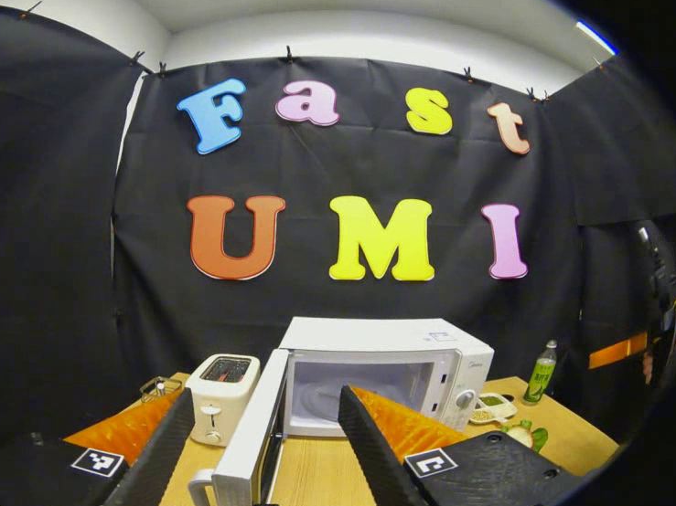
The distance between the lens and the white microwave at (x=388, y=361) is 466 mm.
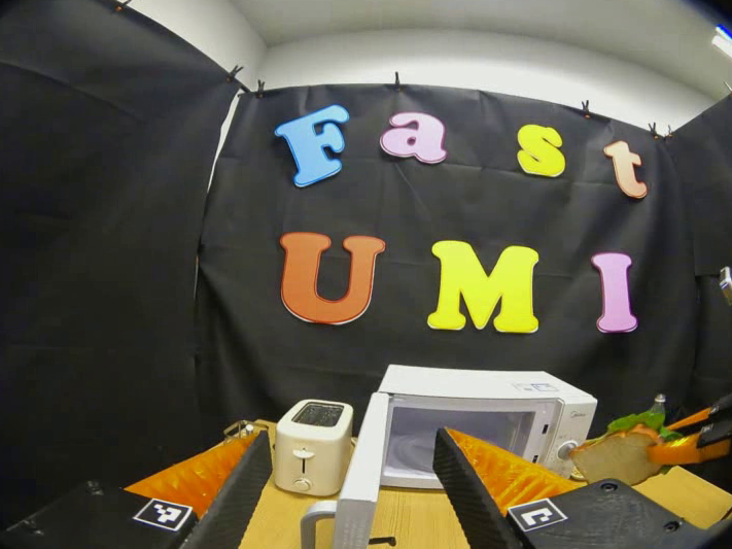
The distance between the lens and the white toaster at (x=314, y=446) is 460 mm.
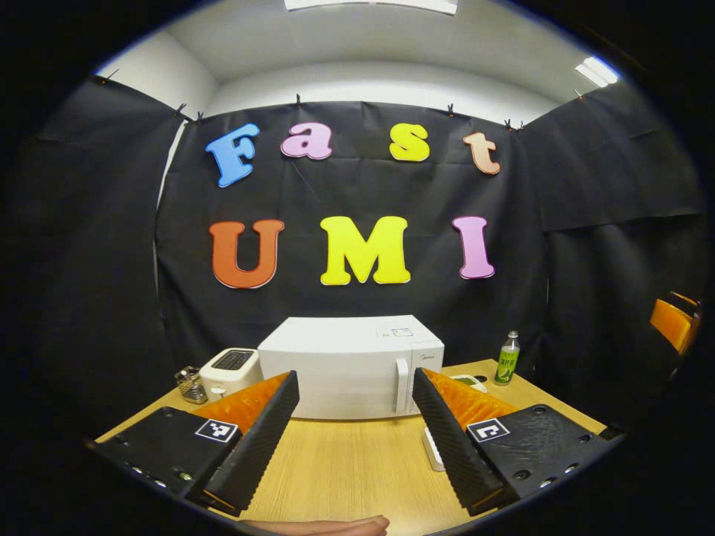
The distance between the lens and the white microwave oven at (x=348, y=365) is 452 mm.
